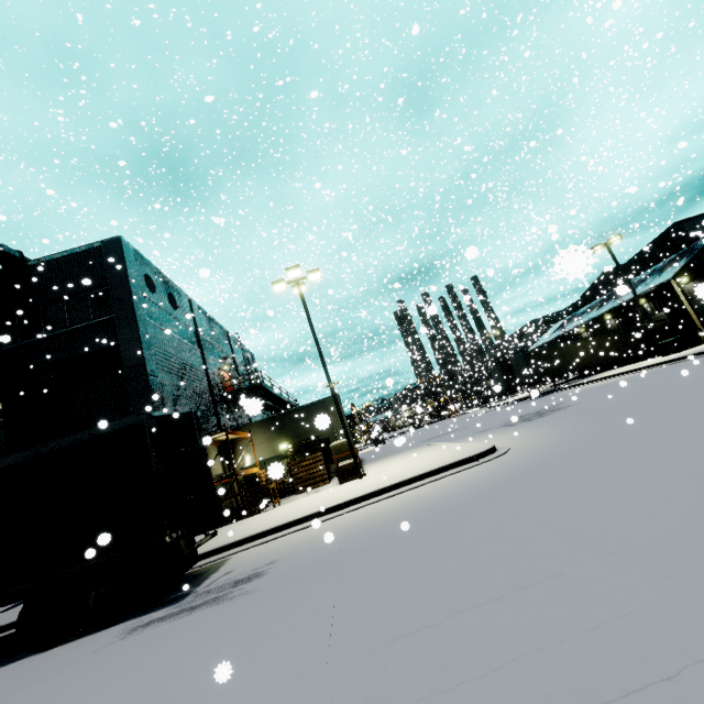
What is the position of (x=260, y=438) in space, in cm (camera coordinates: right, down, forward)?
(-609, 572, 2333)

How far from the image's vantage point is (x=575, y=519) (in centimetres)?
448

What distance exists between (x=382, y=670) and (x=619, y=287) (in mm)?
6184

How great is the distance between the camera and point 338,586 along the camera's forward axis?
4980 millimetres

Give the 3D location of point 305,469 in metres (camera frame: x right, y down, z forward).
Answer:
(-2.70, 6.76, 20.31)

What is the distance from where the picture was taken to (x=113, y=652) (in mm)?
5496

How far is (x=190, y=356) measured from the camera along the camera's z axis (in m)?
22.5

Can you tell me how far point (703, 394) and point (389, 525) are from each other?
9.23 metres

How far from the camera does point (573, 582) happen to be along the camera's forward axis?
126 inches

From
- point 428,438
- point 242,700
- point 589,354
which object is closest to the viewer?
point 242,700

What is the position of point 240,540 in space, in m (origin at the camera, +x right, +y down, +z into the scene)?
(-3.26, 5.51, 10.28)

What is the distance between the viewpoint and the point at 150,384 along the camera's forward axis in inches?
630

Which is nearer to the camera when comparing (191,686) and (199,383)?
(191,686)

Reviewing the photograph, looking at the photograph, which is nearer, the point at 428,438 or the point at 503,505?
the point at 503,505

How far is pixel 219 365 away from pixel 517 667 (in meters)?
28.0

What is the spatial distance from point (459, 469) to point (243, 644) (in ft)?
25.2

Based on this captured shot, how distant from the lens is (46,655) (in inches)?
259

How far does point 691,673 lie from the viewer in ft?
6.48

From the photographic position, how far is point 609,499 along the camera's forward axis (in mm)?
4711

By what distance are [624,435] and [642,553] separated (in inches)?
231

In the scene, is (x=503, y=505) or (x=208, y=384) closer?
(x=503, y=505)

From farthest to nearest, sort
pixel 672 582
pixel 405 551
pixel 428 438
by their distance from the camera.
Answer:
pixel 428 438
pixel 405 551
pixel 672 582

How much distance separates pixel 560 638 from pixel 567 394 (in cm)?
2769
